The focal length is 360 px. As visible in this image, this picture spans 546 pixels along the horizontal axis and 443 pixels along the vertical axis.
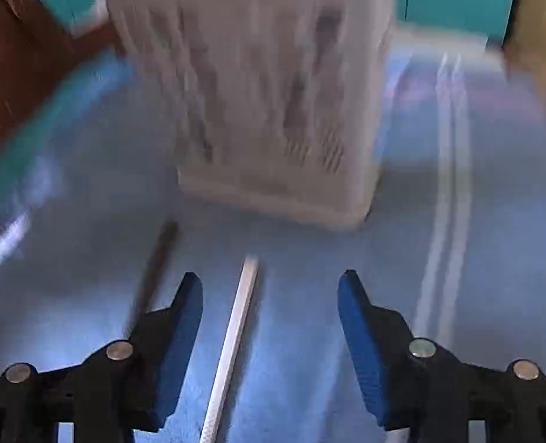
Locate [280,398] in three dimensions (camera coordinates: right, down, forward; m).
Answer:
(0.003, 0.089, 0.166)

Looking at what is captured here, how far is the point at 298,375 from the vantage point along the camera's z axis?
173 millimetres

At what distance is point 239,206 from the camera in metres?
0.24

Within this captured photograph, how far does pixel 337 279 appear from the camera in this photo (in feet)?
0.67

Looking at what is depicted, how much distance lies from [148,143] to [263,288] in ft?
0.53

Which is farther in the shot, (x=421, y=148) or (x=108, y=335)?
(x=421, y=148)

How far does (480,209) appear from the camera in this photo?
206 mm

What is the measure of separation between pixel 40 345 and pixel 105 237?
9.0cm

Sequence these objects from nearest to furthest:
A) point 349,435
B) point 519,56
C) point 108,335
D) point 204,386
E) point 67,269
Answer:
point 349,435 < point 204,386 < point 108,335 < point 67,269 < point 519,56

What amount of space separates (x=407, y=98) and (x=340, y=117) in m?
0.15

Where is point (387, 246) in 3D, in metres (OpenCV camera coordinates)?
(0.068, 0.016, 0.209)

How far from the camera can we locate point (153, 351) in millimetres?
82

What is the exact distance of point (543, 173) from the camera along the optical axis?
8.11 inches

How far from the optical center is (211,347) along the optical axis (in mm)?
187

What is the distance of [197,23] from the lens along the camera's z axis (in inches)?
5.64

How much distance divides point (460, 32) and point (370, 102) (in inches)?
54.03

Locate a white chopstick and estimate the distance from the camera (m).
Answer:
(222, 389), 0.171 m

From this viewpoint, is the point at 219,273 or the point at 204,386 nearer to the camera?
the point at 204,386
